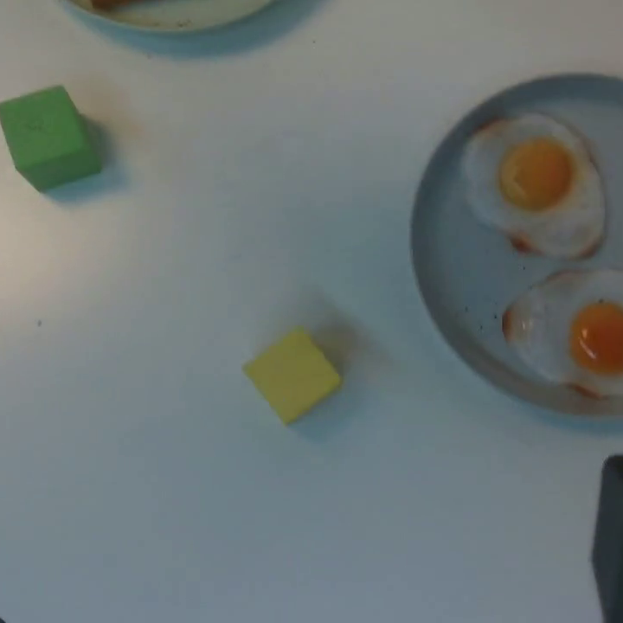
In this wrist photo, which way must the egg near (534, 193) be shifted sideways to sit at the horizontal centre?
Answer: left
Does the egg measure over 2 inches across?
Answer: Yep.
